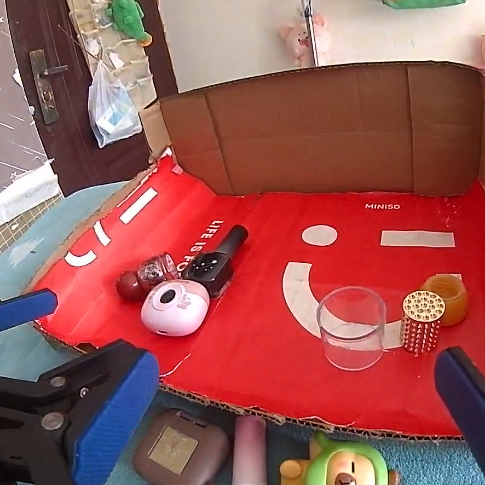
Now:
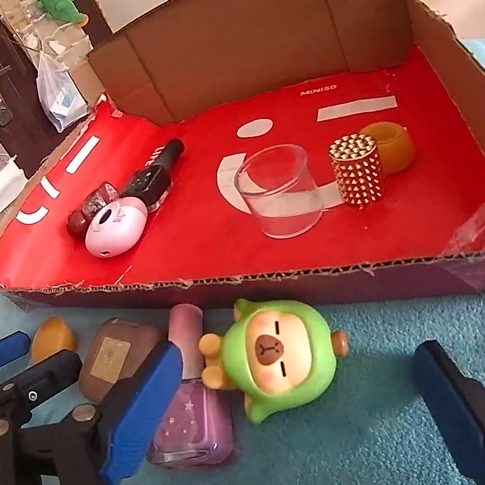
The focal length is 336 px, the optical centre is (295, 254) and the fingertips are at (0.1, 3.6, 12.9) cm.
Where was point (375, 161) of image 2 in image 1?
[439, 322]
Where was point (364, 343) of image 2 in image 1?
[405, 475]
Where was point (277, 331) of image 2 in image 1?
[353, 470]
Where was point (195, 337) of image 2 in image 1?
[262, 450]
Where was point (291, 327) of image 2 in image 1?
[363, 468]
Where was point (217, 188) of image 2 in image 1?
[283, 297]
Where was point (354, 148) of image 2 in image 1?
[425, 308]
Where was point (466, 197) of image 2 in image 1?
out of view
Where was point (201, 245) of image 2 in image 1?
[265, 357]
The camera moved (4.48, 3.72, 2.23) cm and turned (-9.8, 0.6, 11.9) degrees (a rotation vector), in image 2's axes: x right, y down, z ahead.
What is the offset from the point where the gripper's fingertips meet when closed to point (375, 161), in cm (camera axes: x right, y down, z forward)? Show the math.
In image 1: (439, 322)
Lens distortion: too large to triangulate
Depth by eye: about 15.8 cm
Right of the camera: about 4.0 cm
Down from the camera: about -4.6 cm
From the fingertips = (right, down, depth) - fingertips = (4.0, -4.6, 15.8) - (0.1, 3.6, 12.9) = (3.9, -8.2, 2.9) cm
Would the fingertips close on that exact spot? no
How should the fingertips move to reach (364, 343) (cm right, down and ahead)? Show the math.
In image 1: (405, 475)
Lens distortion: too large to triangulate
Depth by eye: about 12.9 cm
Right of the camera: about 2.8 cm
Down from the camera: about 3.6 cm
From the fingertips = (right, down, depth) - fingertips = (2.8, 3.6, 12.9) - (0.1, 3.6, 12.9) = (2.7, 0.0, 0.0) cm
Would the fingertips close on that exact spot? maybe
